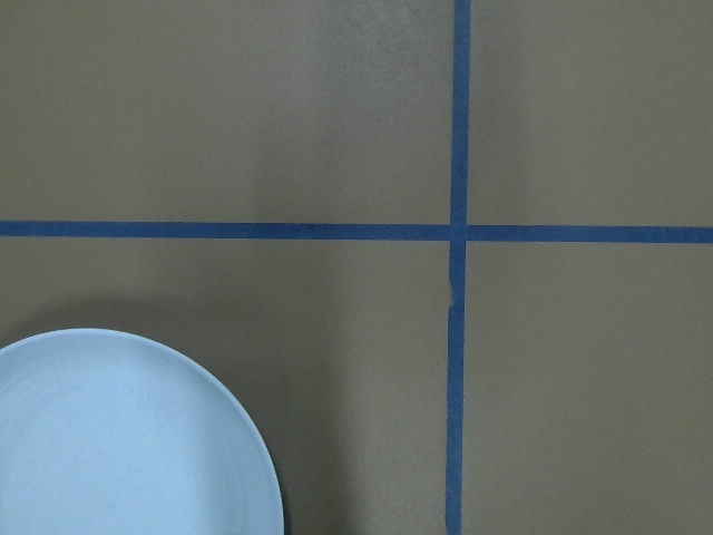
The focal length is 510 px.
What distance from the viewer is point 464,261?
1.038ft

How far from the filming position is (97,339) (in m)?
0.301

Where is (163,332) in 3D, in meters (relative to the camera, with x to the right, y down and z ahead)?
(-0.123, 0.042, 0.326)

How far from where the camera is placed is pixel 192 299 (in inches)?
12.74

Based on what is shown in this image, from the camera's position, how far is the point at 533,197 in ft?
1.032

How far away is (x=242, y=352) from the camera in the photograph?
1.061 feet

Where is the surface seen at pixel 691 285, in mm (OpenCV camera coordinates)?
(203, 12, 313)

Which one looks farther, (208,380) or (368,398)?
(368,398)

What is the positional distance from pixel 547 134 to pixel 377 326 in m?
0.157

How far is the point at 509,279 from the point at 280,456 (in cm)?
18.1

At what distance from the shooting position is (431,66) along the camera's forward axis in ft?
1.036

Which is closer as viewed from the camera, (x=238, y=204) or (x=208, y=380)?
(x=208, y=380)

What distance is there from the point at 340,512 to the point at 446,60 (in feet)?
0.942

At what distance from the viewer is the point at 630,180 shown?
0.313 meters

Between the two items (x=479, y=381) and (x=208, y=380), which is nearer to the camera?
(x=208, y=380)

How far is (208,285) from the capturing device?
32.3cm

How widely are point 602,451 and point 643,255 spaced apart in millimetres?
123

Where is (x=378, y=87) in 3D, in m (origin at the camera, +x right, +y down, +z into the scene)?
(0.012, -0.110, 0.317)

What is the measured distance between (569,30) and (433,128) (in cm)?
10.1

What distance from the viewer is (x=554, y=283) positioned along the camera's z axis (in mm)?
315

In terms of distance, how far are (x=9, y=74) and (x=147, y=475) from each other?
26.8cm
